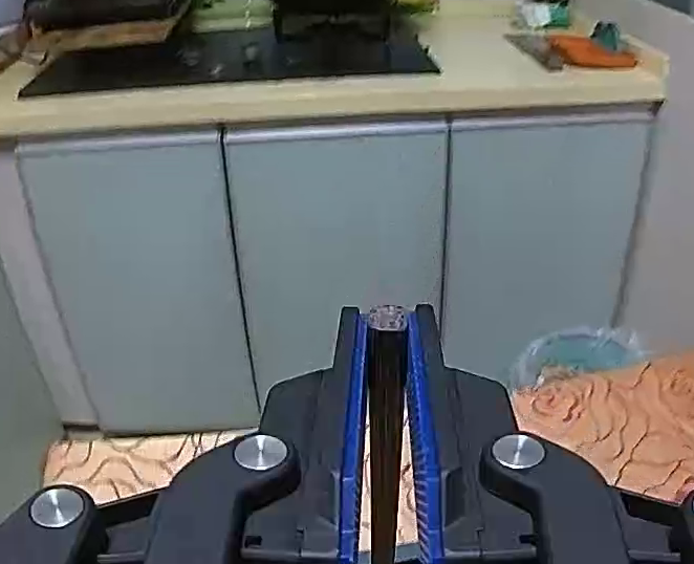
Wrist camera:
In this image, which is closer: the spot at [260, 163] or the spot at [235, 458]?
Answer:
spot at [235, 458]
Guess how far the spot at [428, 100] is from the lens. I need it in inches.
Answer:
38.8
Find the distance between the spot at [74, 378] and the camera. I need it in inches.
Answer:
49.5
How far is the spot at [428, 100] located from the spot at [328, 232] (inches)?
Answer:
11.1
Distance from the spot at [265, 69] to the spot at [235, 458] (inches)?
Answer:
41.7
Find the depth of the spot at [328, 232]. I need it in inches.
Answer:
43.4
